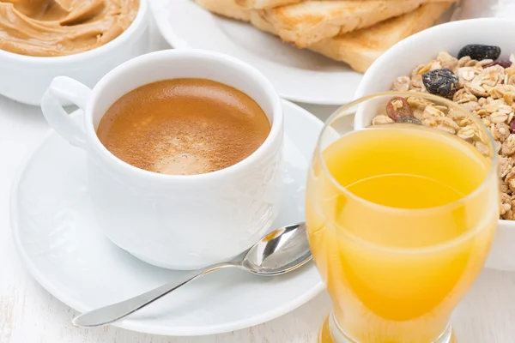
how wide would u say the raisin near (x=441, y=82) is
(in inches) Leave out the unit. Answer: 0.5
What's the distance from my viewpoint to the white coffee cup, in inches? Leave out the unit. Answer: 17.2
Taking depth into account, what's the distance between the white saucer near (x=121, y=273) and the spoon handle near (x=142, y=298), in inches? Leave out the unit. Answer: 1.1
How wide is the white saucer near (x=121, y=273) from the gripper's point of view, in inches? Leave out the unit. Answer: 5.2
